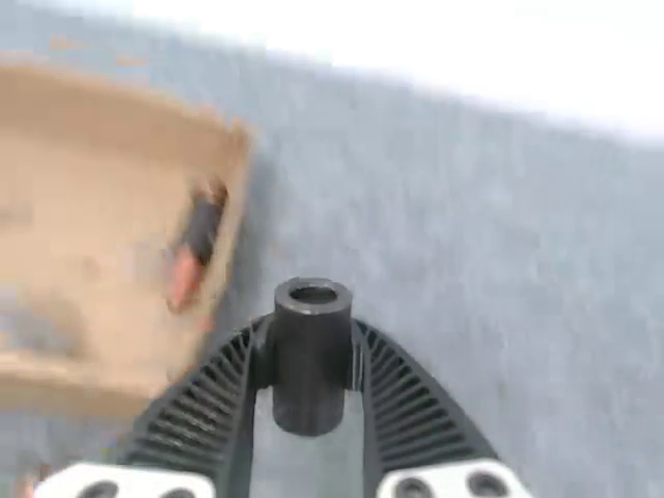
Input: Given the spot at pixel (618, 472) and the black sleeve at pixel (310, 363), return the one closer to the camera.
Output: It's the black sleeve at pixel (310, 363).
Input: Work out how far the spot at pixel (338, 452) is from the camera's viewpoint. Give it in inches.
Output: I'd say 7.8 inches.
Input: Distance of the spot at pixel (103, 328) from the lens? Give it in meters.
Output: I'd say 0.217 meters.
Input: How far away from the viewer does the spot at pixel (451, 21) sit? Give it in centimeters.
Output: 44.5 centimeters from the camera.
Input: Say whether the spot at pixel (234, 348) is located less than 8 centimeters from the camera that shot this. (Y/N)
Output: N
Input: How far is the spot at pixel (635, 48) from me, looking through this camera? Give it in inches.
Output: Around 17.8 inches.
